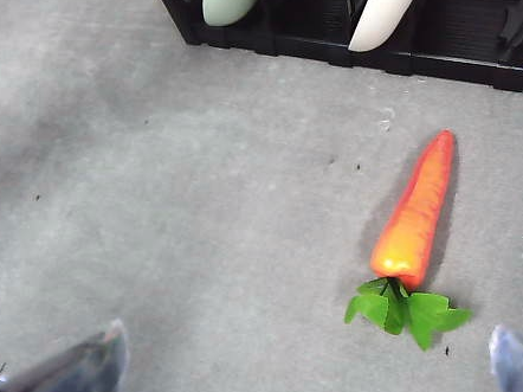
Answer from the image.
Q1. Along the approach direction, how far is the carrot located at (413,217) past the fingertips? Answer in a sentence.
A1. The axial distance from the jaws to the carrot located at (413,217) is 0.239 metres.

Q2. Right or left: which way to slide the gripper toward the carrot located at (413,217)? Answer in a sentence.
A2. To bring the tool in line with the carrot located at (413,217), nudge it right.

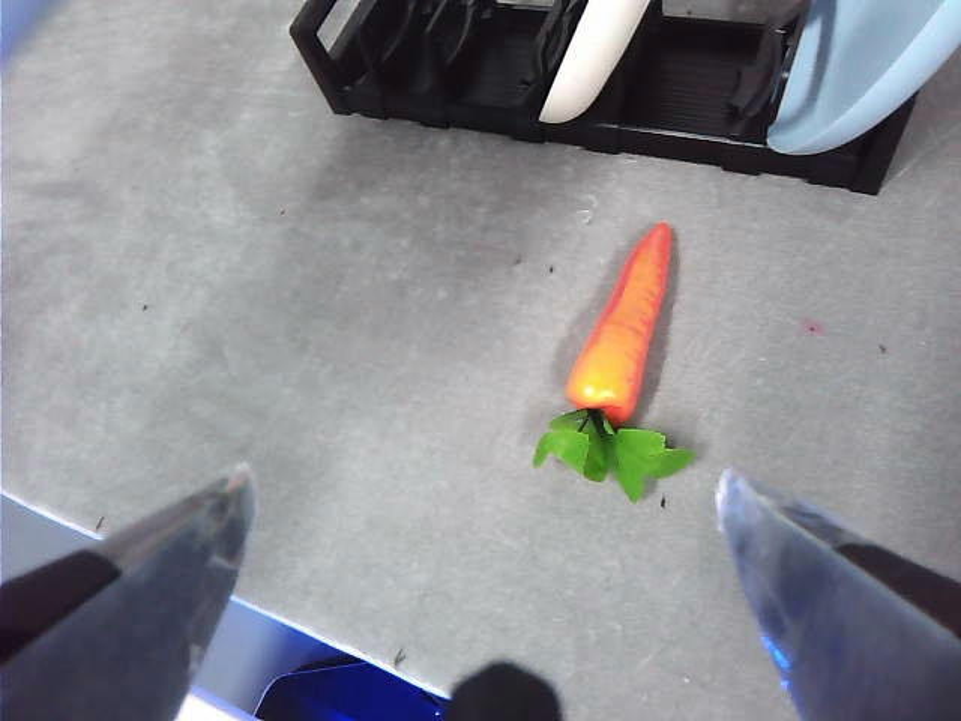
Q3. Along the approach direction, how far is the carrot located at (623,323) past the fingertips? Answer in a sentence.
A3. The axial distance from the jaws to the carrot located at (623,323) is 0.244 metres.

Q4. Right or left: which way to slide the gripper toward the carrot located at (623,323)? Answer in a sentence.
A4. To bring the tool in line with the carrot located at (623,323), nudge it right.

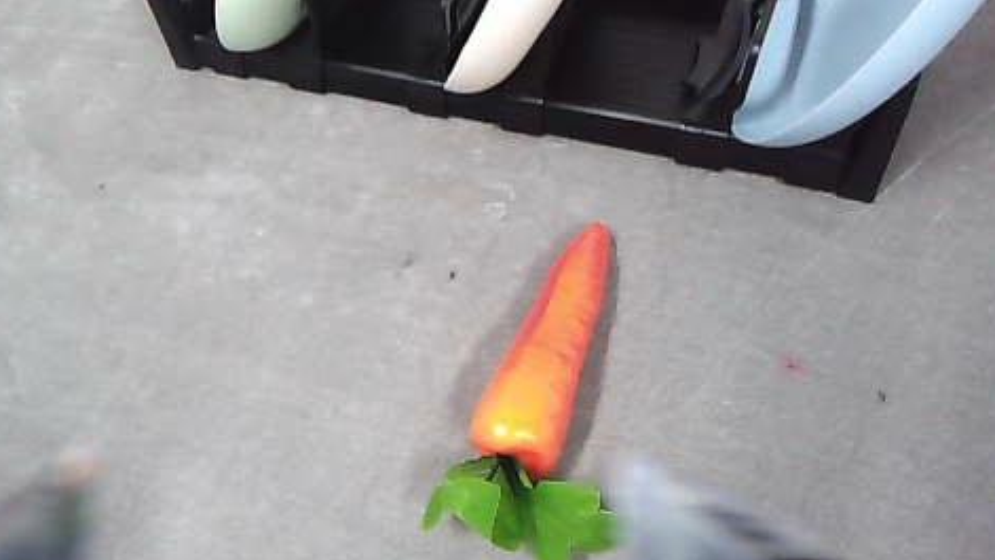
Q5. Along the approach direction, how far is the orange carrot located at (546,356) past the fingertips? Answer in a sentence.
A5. The axial distance from the jaws to the orange carrot located at (546,356) is 0.253 metres.

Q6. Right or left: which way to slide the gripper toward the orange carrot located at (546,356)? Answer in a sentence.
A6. To bring the tool in line with the orange carrot located at (546,356), nudge it right.

